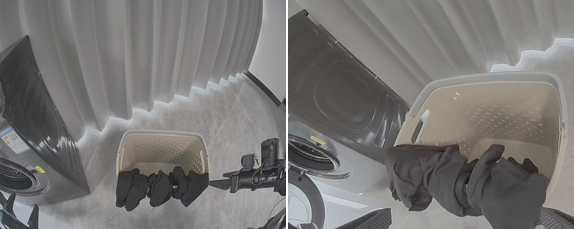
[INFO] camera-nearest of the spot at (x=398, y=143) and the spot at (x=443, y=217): The spot at (x=398, y=143).
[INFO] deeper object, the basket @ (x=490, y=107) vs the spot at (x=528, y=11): The spot at (x=528, y=11).
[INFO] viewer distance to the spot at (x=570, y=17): 21.2 inches.
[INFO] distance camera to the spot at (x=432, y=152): 15.1 inches.
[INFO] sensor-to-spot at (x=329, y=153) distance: 23.1 inches.
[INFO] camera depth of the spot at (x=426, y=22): 27.7 inches.
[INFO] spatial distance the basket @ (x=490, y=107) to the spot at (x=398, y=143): 11.0 inches.
